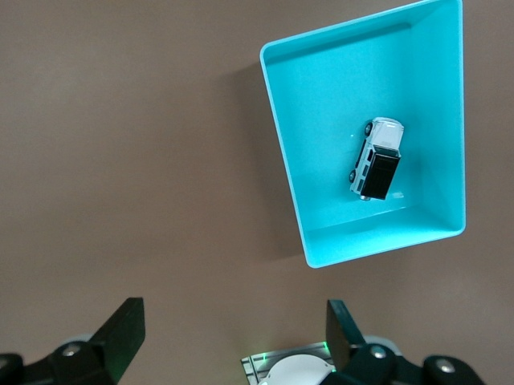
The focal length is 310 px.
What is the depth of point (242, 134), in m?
0.498
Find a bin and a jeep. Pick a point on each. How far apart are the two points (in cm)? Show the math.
Bin: pixel (321, 120), depth: about 49.7 cm
Jeep: pixel (376, 159), depth: about 46.6 cm
Gap across the image: about 10.0 cm
Depth gap = 49.7 - 46.6 = 3.1 cm
Straight-line distance = sqrt(gap across the image^2 + depth gap^2) = sqrt(10.0^2 + 3.1^2) = 10.5 cm
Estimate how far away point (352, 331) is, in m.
0.119
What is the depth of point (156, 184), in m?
0.521
